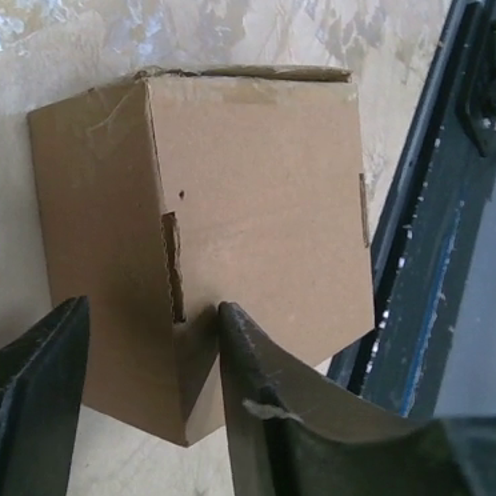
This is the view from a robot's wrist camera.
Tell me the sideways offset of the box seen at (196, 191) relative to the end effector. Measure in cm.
1.3 centimeters right.
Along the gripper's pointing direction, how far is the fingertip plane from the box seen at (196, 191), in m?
0.021 meters.
